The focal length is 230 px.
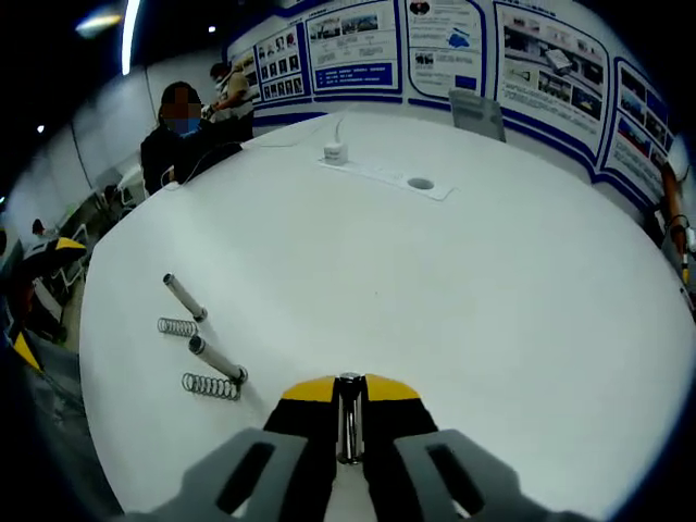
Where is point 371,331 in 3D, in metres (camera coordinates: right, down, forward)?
(0.015, 0.048, 0.172)

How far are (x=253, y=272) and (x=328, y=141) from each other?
45.3 cm

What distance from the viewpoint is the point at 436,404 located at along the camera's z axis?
0.128 m

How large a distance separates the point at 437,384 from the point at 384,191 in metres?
0.264

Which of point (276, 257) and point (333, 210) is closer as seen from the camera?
point (276, 257)

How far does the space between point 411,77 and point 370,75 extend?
1.458ft

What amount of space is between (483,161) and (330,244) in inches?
17.05

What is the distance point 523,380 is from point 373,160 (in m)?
0.424

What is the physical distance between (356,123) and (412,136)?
0.847 feet

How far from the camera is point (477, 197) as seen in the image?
30.5cm

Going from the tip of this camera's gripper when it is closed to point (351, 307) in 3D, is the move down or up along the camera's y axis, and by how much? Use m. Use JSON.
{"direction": "up", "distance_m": 0.030}

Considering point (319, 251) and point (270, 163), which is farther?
point (270, 163)

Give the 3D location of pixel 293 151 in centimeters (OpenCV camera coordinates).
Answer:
(-14.5, -28.8, 49.8)

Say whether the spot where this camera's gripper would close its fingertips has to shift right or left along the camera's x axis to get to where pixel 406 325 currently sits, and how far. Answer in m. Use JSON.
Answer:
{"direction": "right", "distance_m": 0.039}

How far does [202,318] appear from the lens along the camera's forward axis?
7.20 inches

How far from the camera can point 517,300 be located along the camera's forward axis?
0.177 m

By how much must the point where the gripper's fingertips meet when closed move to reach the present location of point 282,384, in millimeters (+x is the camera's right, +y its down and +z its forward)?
(-54, 22, 19)

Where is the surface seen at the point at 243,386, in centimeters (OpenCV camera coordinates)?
(-8.2, 8.9, 14.2)

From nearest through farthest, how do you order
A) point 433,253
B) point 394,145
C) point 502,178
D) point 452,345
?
point 452,345
point 433,253
point 502,178
point 394,145

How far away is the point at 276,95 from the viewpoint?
8.065 ft

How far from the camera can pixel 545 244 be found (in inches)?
8.96

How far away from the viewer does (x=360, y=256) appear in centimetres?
22.8

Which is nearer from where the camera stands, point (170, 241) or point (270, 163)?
point (170, 241)

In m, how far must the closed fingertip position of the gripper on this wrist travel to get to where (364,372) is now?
0.027

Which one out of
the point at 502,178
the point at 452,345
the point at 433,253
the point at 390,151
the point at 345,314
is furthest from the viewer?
the point at 390,151

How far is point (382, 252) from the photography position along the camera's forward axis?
23.0 cm

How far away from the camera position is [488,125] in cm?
92.5
